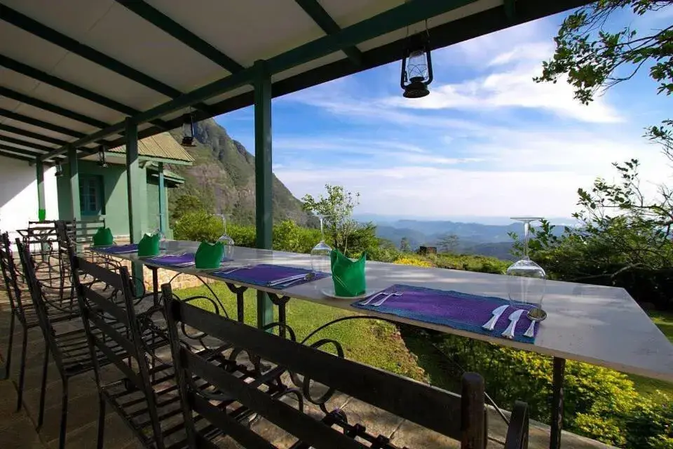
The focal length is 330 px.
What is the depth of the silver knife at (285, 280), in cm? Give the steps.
Edges: (267, 284), (307, 275)
Physical size across the line of sight ~ 18.7 cm
Size in the image = sqrt((307 - 267)**2 + (284 - 275)**2) = 41 px
Depth = focal length * physical size / size in the image = 330 * 18.7 / 41 = 150.5 cm
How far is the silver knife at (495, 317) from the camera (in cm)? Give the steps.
Edges: (503, 304), (487, 330)
Physical size across the line of sight ~ 9.1 cm
Size in the image = sqrt((503 - 487)**2 + (330 - 304)**2) = 31 px
Depth = focal length * physical size / size in the image = 330 * 9.1 / 31 = 96.9 cm
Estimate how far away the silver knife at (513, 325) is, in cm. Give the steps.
Edges: (519, 308), (507, 338)
Physical size across the line of sight ~ 9.3 cm
Size in the image = sqrt((519 - 507)**2 + (338 - 308)**2) = 32 px
Depth = focal length * physical size / size in the image = 330 * 9.3 / 32 = 95.9 cm
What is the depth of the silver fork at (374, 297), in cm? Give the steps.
Edges: (361, 306), (388, 291)
Physical size across the line of sight ~ 11.8 cm
Size in the image = sqrt((388 - 361)**2 + (306 - 291)**2) = 31 px
Depth = focal length * physical size / size in the image = 330 * 11.8 / 31 = 125.6 cm
